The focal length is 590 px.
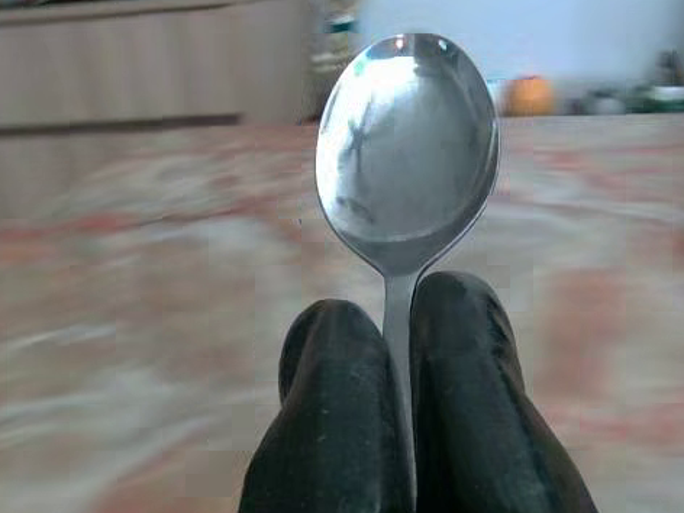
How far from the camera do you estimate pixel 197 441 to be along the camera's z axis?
239 mm

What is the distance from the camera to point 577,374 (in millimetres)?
260

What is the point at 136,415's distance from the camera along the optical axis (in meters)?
0.257

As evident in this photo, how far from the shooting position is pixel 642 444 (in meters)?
0.219

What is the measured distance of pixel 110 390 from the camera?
276 millimetres

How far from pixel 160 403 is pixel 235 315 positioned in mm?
80

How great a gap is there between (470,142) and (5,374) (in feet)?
0.905

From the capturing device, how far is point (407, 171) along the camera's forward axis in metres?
0.123

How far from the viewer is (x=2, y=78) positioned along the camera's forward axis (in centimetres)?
92.6

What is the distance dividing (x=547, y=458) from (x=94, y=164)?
40.29 inches

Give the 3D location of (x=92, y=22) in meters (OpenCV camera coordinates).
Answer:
(-0.360, -0.336, 0.873)

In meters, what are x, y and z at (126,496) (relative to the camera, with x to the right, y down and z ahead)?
(-0.080, 0.089, 0.215)

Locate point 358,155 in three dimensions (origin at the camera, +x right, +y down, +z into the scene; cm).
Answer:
(0.3, -2.1, 12.5)

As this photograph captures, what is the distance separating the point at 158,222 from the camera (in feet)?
1.594

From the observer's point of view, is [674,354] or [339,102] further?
[674,354]

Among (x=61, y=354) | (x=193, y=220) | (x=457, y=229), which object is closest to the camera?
(x=457, y=229)

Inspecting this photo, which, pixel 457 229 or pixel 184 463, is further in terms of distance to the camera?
pixel 184 463

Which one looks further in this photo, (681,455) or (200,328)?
(200,328)

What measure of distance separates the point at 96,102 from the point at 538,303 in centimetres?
81.5

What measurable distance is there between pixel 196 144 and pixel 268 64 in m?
0.336

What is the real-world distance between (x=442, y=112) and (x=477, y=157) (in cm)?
1.3

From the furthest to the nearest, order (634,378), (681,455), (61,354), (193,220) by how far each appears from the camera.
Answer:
(193,220)
(61,354)
(634,378)
(681,455)

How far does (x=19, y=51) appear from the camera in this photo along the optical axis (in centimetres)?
90.4
